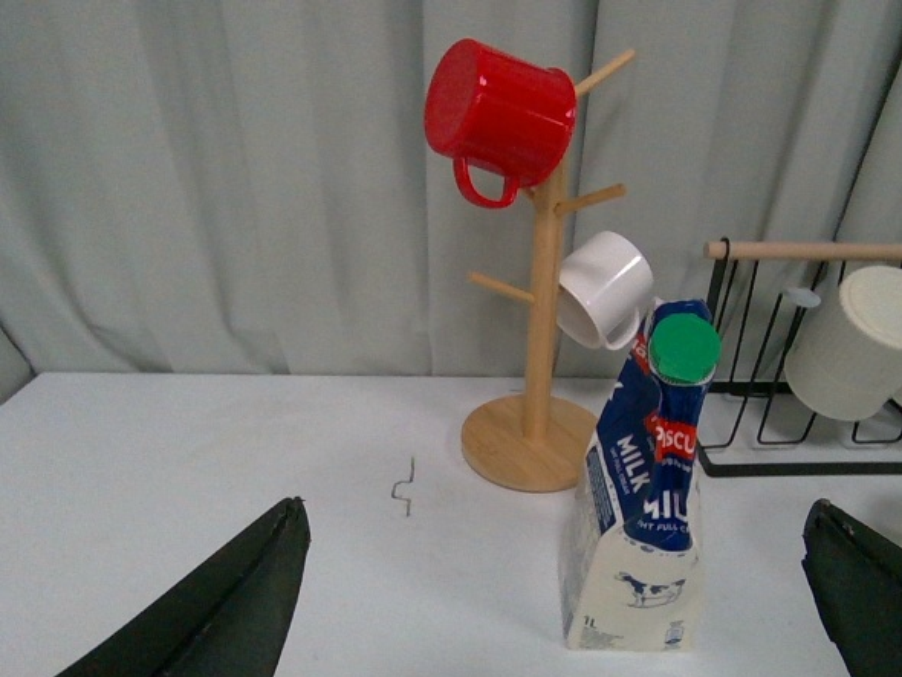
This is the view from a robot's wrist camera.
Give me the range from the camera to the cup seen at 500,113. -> Looks like 344 millimetres.
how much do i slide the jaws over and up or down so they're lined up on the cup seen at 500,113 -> Jog 2 millimetres left and 26 millimetres up.
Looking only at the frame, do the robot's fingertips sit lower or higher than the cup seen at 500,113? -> The robot's fingertips are lower in the frame.
